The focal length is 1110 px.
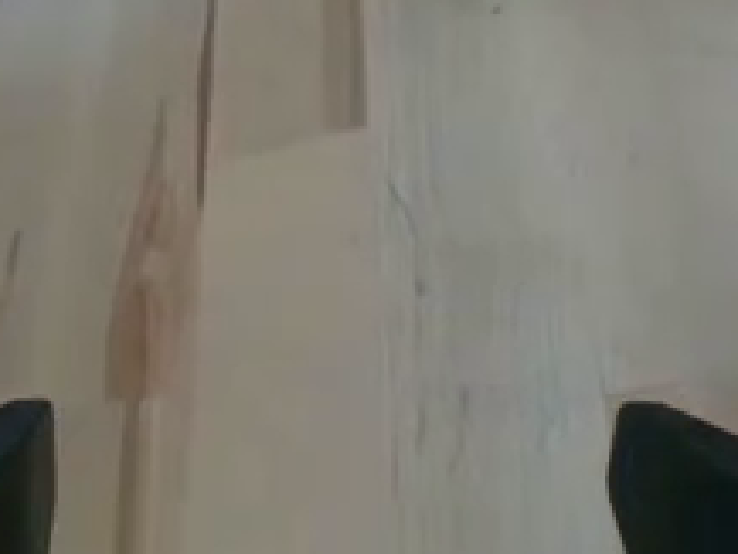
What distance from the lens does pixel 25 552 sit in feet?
0.30

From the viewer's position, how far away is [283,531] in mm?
219

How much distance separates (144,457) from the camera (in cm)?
23.8

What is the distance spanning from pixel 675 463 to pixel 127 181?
210 mm

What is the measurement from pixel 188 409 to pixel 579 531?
87 millimetres

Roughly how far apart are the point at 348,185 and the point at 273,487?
7.5 cm

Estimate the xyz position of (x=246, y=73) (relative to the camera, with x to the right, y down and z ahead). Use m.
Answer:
(-0.033, -0.054, 0.291)

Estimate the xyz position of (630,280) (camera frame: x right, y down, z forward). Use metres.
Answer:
(0.051, 0.001, 0.226)

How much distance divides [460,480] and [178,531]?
59 millimetres

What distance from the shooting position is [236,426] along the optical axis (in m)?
0.23

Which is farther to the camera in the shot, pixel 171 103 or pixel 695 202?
pixel 171 103

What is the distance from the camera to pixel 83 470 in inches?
9.46

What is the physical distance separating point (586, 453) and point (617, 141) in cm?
7.2

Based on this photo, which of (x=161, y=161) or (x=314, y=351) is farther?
(x=161, y=161)

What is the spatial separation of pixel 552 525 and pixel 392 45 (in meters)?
0.13

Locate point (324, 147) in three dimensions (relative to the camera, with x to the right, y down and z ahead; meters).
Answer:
(-0.012, -0.032, 0.269)

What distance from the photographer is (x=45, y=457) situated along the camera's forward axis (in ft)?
0.33

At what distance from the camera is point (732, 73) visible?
0.24 metres

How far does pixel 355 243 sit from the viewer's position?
0.25m

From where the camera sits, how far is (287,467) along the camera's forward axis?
22.6 cm
